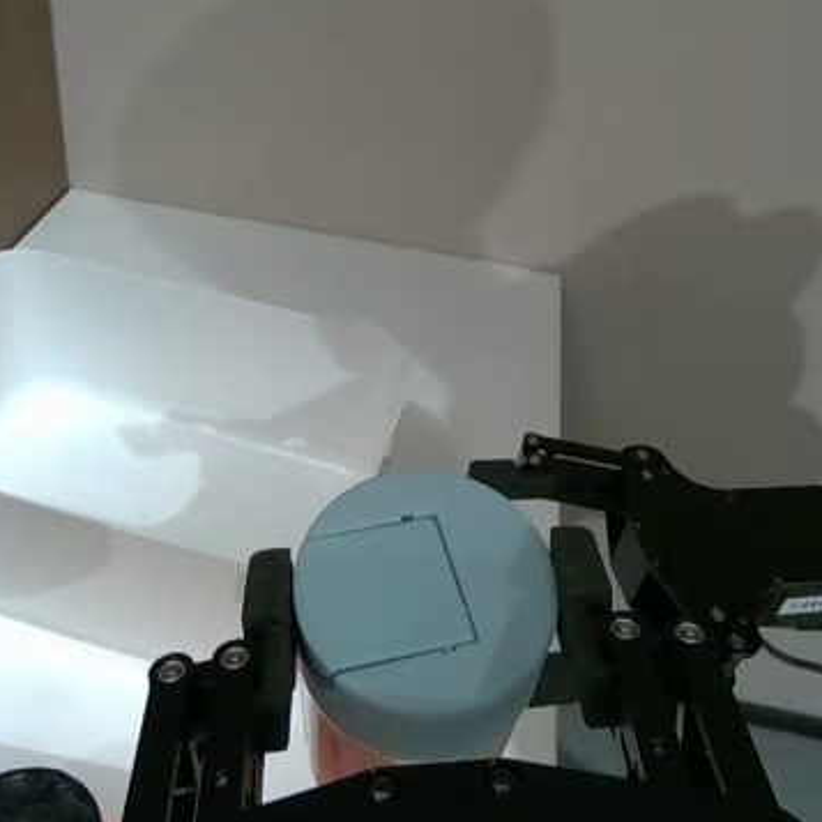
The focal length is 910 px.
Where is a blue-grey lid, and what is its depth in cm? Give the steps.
Location: (424, 583)
Edge pixels: (298, 617), (553, 617)
Size in the image = 553 − 298 = 255 px
Real size ≈ 4.8 cm
Depth = focal length × real size / size in the image = 910 × 4.8 / 255 = 17.1 cm
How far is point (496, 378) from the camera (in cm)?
73.0
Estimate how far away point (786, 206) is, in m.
0.777
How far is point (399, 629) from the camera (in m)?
0.172
